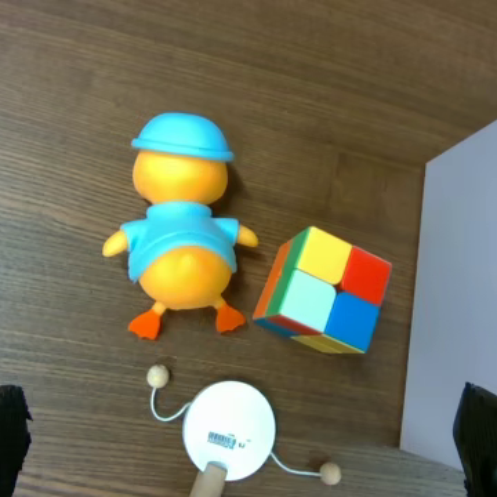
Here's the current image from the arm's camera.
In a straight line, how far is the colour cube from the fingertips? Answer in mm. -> 132 mm
